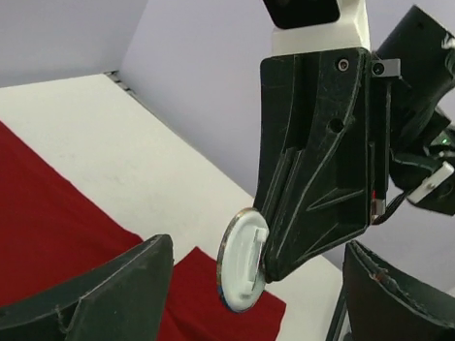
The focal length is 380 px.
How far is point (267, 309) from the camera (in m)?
0.622
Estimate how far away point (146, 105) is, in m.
0.918
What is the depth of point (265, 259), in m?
0.167
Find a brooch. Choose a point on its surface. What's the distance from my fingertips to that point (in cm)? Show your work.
Where the fingertips would meet: pixel (255, 246), depth ≈ 14.9 cm
Brooch: pixel (242, 276), depth ≈ 15.5 cm
Forward = object depth - fingertip depth = 15.5 - 14.9 = 0.6 cm
Right of the fingertips ≈ -0.6 cm
Down from the fingertips ≈ 1.3 cm
Total distance = √(forward² + right² + down²) = √(0.6² + (-0.6)² + 1.3²) = 1.6 cm
